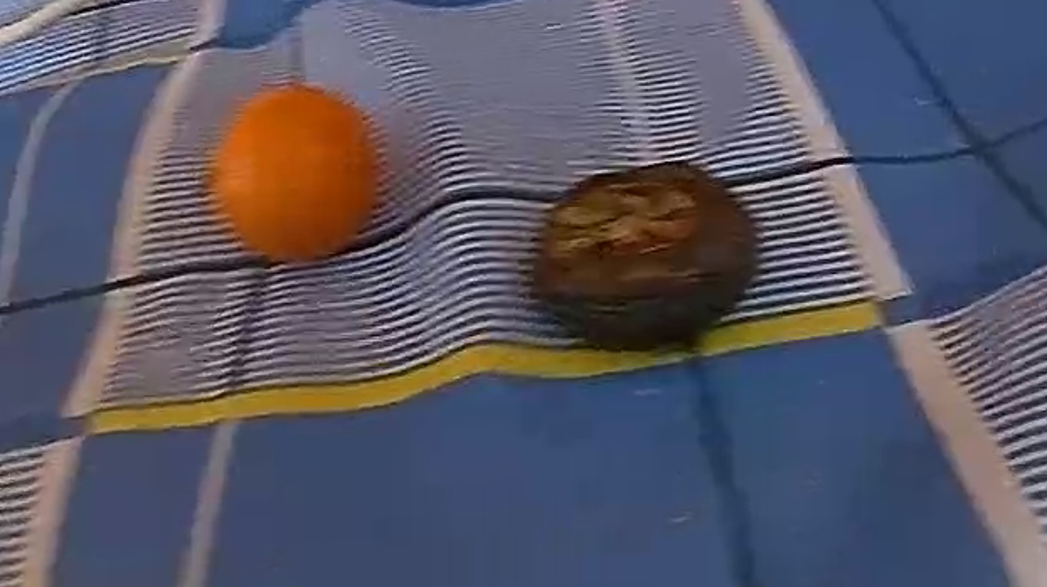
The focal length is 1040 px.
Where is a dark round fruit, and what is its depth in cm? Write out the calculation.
Pixel: (642, 253)
Edge pixels: (528, 273), (758, 245)
Span in pixels = sqrt((758 - 528)^2 + (273 - 245)^2) = 232 px
True span: about 4.3 cm
Distance = focal length * true span / span in pixels = 1040 * 4.3 / 232 = 19.3 cm
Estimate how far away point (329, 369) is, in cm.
20.4
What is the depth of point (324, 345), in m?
0.21
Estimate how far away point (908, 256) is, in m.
0.20
